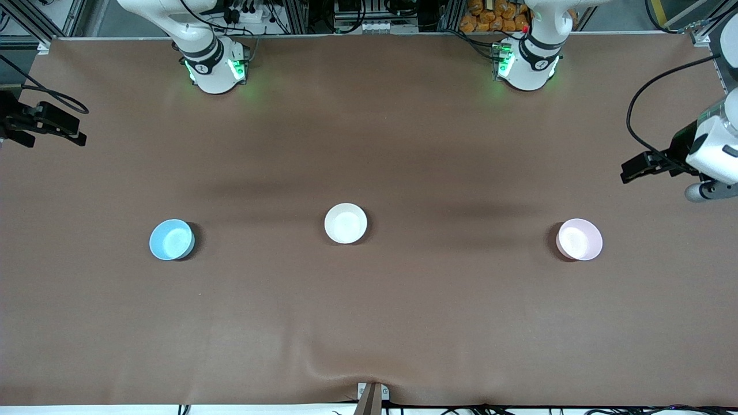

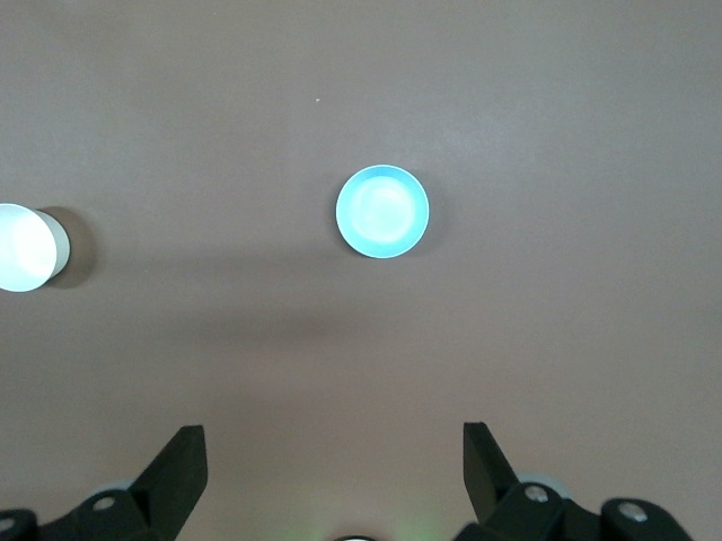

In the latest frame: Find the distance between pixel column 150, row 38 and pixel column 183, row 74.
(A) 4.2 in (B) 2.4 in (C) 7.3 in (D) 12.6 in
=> B
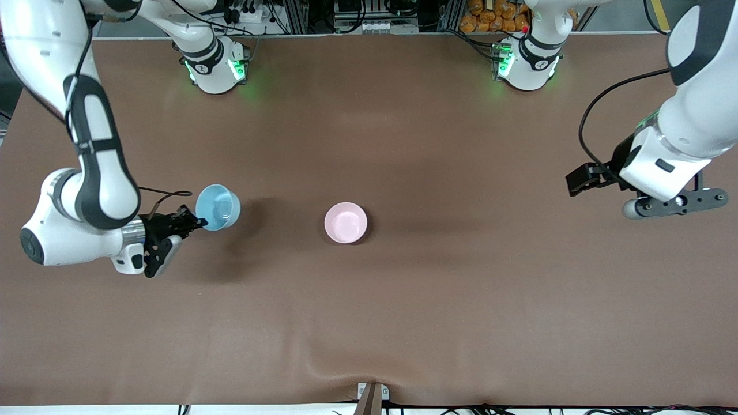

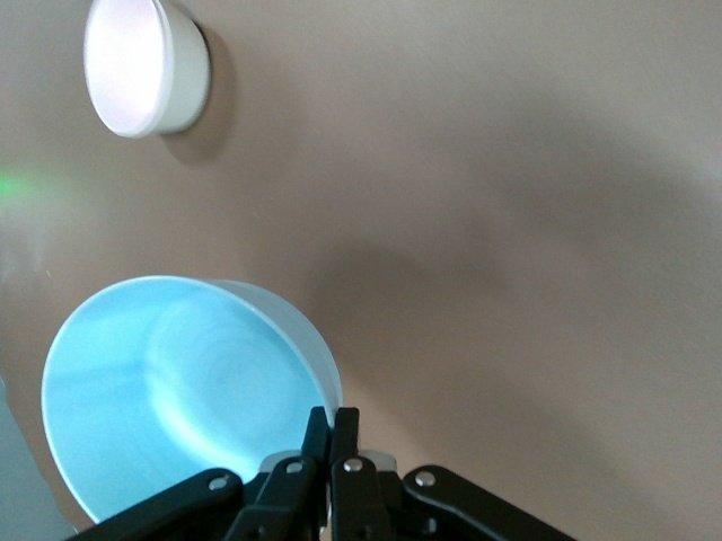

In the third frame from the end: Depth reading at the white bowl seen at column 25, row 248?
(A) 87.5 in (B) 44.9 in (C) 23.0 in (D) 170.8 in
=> C
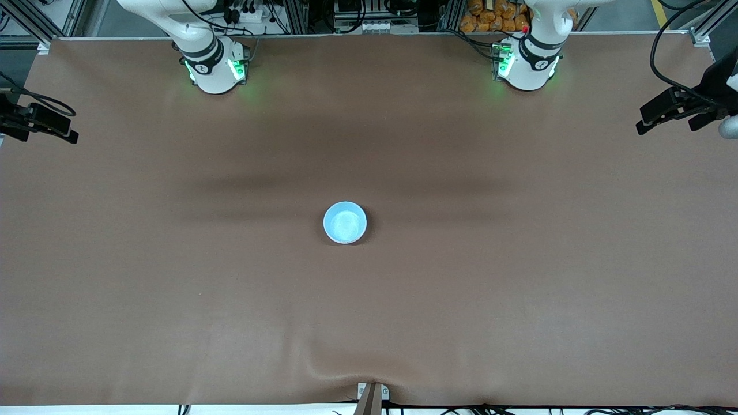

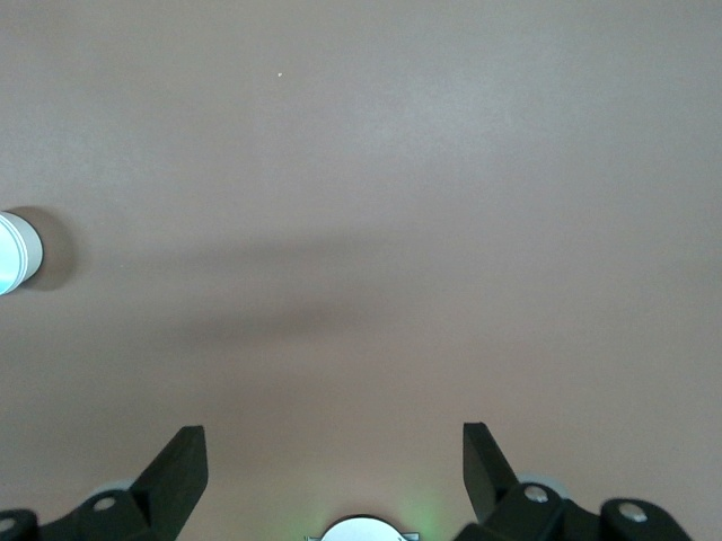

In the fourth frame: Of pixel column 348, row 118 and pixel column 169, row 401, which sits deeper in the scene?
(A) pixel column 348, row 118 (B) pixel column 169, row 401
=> A
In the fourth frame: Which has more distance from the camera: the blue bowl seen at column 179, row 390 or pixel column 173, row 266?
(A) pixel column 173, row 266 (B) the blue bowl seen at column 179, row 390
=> A
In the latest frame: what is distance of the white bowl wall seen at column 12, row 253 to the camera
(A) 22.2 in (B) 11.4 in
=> A
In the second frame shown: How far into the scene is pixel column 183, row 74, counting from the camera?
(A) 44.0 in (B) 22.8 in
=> B
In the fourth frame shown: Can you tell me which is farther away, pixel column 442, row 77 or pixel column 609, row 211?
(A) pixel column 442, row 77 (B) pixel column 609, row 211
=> A
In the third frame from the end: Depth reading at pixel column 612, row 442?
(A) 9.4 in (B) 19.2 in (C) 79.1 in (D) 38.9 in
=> A
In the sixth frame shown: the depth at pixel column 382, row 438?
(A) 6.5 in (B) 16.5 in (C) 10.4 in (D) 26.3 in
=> D
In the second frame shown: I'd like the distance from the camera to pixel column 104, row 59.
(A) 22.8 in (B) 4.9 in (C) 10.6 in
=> A
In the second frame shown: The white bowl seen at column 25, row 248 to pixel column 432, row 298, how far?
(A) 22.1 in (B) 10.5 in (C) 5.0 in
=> A
